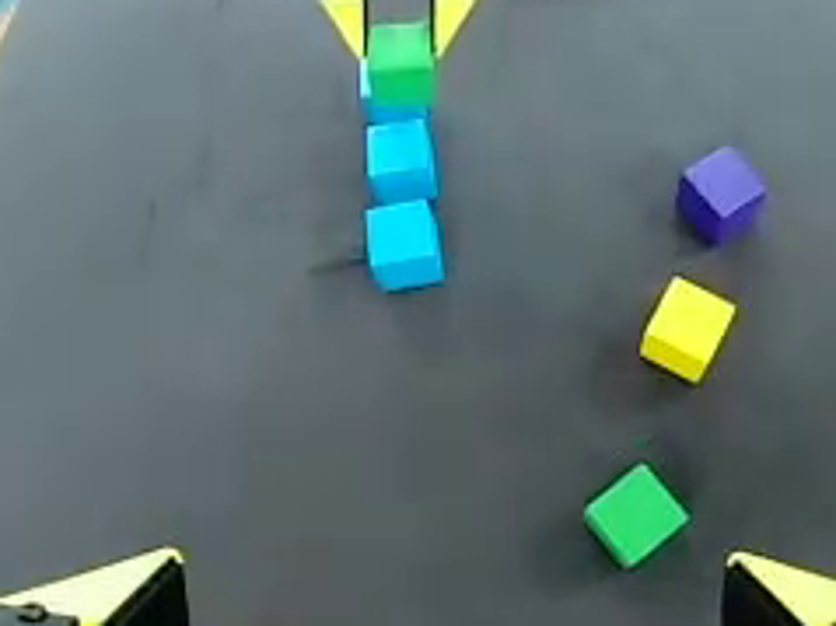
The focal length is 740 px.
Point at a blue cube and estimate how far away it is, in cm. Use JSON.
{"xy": [404, 229], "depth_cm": 34.3}
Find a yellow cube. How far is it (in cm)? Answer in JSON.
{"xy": [690, 316], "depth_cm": 30.5}
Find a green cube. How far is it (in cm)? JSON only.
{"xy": [638, 515], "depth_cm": 27.7}
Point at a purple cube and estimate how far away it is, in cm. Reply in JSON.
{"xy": [722, 194], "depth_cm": 32.5}
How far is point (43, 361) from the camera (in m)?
0.38
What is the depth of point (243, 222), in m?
0.40
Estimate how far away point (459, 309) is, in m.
0.35
